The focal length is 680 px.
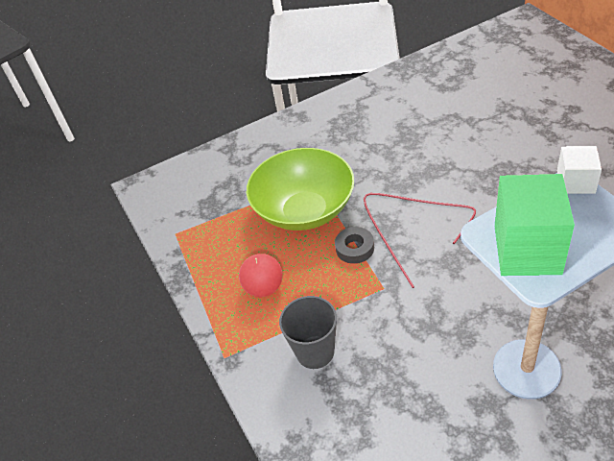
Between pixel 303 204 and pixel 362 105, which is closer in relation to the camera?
pixel 303 204

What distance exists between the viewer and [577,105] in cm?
130.9

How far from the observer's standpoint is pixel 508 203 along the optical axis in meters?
0.661

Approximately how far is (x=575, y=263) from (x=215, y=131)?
7.365ft

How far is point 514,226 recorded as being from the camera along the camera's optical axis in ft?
2.101

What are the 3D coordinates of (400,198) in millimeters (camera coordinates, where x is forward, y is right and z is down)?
(1198, 166, -57)

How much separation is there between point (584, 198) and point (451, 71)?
0.742m

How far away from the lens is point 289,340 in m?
0.933

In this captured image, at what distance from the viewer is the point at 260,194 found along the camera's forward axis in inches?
47.58

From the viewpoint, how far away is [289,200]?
1.228 m

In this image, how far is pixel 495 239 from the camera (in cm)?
73.1

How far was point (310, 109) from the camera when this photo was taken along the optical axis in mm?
1404

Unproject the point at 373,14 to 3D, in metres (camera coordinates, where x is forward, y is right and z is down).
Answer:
(2.384, 0.235, -0.759)

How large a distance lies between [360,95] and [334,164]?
0.265m

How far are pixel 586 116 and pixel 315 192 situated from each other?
54.8 centimetres

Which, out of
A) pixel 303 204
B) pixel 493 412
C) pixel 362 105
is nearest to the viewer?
pixel 493 412

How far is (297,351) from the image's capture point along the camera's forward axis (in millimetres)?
954

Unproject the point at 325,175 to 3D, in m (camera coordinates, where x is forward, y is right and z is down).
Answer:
(1.232, 0.034, -0.100)

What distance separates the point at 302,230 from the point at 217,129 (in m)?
1.750

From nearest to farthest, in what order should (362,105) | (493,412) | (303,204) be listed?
1. (493,412)
2. (303,204)
3. (362,105)

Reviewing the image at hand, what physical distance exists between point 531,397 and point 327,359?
0.288 m
